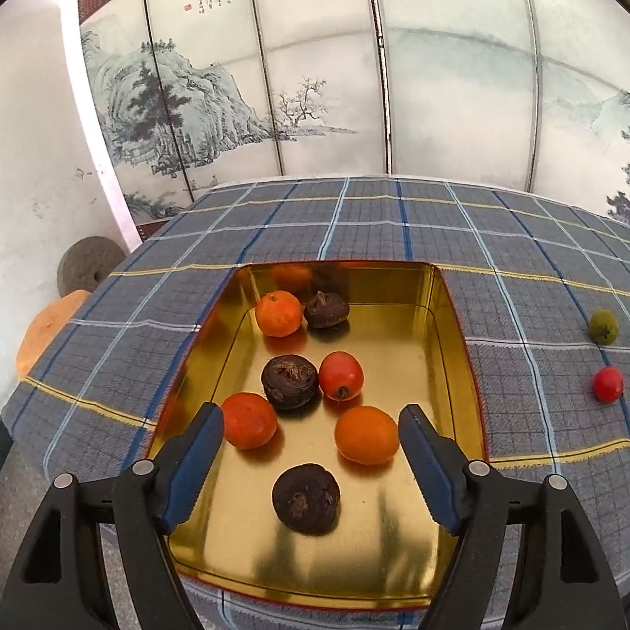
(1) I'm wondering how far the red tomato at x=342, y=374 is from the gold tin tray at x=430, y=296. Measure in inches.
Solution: In the real scene, the gold tin tray and the red tomato are separated by 4.5 inches, point to point.
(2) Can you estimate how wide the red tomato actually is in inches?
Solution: A gripper closing on the red tomato needs an opening of about 1.2 inches.
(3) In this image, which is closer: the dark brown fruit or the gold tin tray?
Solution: In the comparison between the dark brown fruit and the gold tin tray, the closer to the camera is the dark brown fruit.
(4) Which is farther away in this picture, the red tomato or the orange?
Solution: Of the red tomato and the orange, the more distant from the viewpoint is the red tomato.
